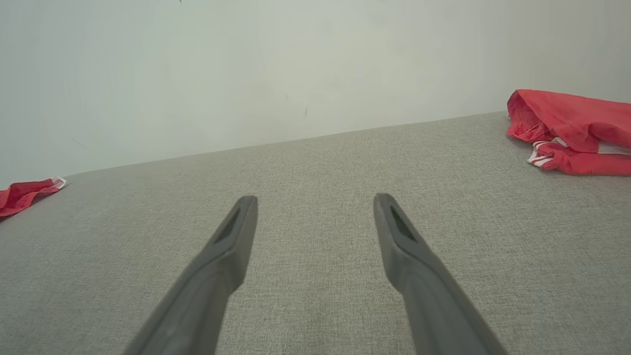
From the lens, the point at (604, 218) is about 8.0 inches away.
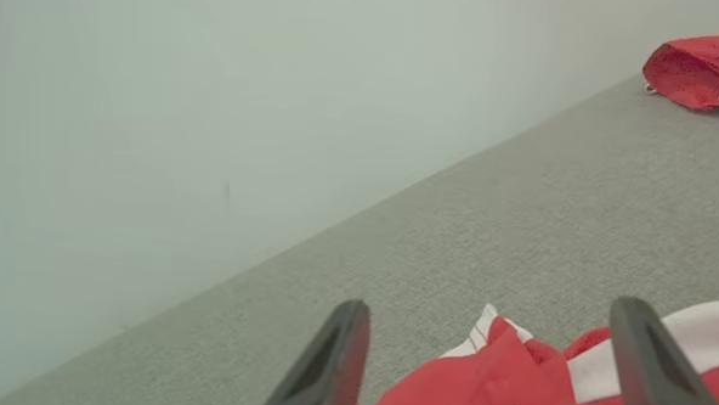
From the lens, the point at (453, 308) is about 10.9 inches away.
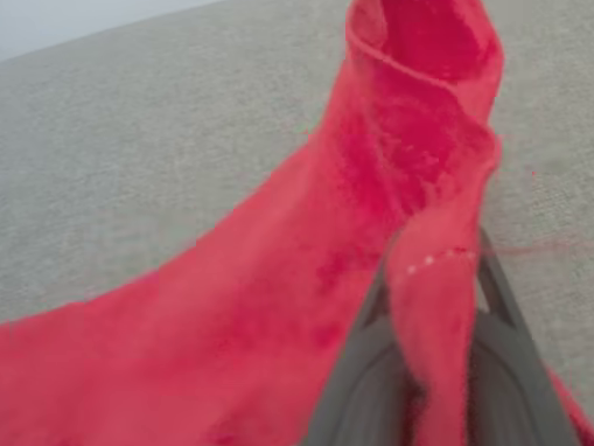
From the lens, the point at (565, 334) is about 7.1 inches away.
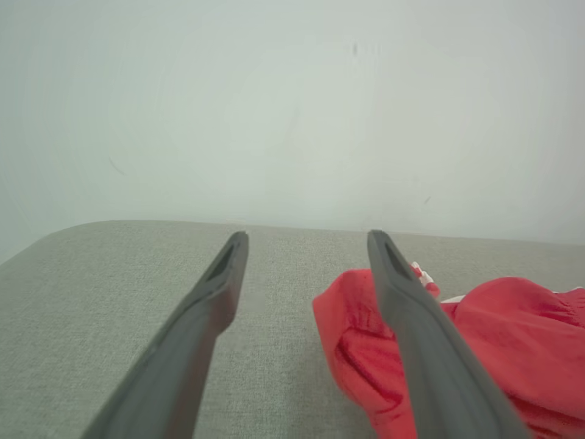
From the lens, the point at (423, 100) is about 19.6 inches away.
